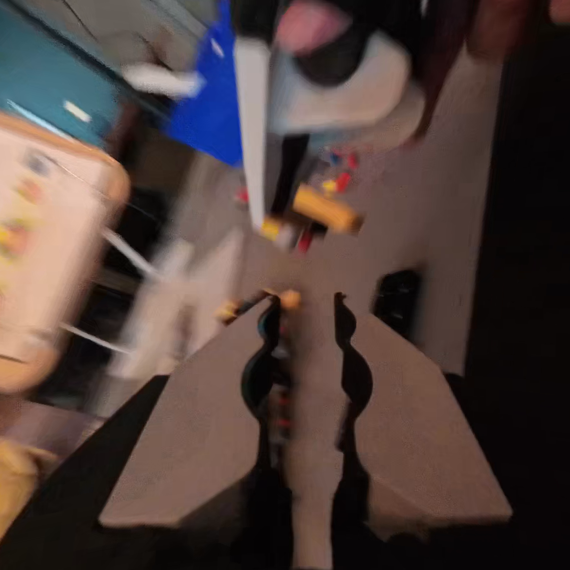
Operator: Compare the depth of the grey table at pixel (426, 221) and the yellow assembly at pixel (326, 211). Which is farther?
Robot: the grey table
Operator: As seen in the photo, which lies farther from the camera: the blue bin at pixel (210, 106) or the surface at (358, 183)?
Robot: the blue bin at pixel (210, 106)
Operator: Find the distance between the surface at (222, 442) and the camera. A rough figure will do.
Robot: 3 inches
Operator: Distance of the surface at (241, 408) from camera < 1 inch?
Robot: no
